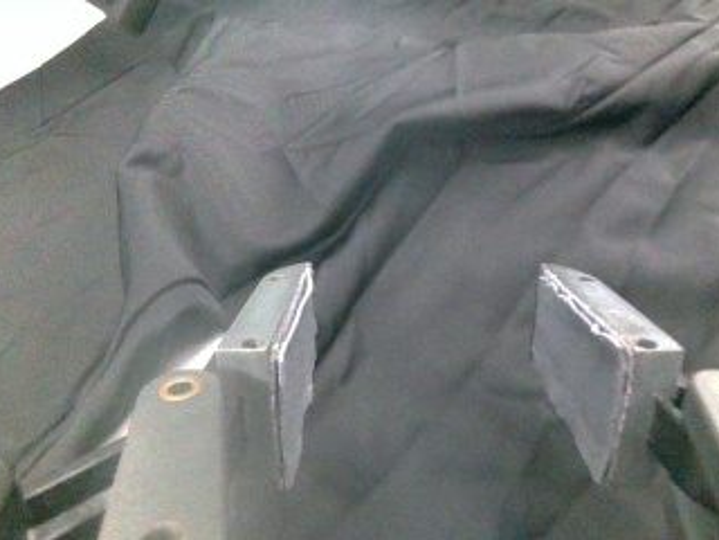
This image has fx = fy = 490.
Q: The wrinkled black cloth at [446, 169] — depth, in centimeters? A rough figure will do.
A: 17cm or so.
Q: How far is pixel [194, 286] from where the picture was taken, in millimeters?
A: Approximately 150mm.
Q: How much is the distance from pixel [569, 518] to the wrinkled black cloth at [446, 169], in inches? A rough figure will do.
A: I get 4in.
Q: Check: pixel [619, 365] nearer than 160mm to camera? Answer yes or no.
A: Yes
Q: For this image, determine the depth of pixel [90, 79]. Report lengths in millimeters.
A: It's roughly 235mm from the lens.
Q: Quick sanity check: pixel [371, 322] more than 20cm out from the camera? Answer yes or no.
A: No
